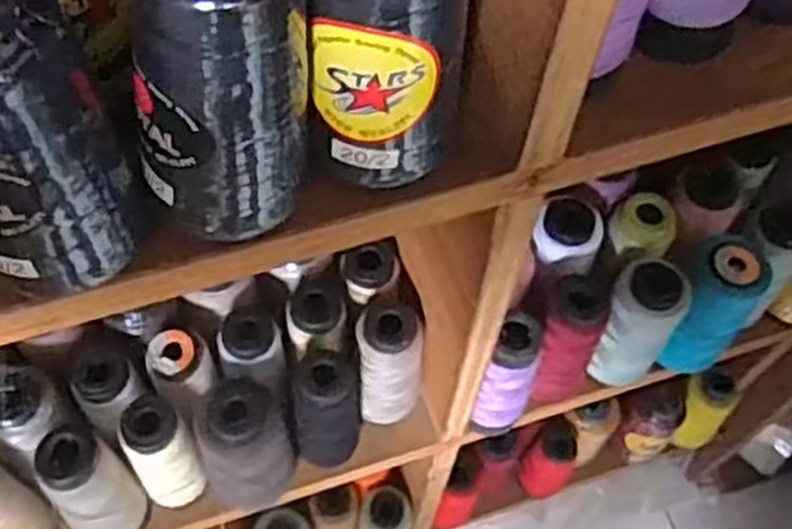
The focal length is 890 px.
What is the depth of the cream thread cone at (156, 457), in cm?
51.9
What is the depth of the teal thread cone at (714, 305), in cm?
55.9
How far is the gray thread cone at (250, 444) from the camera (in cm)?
52.0
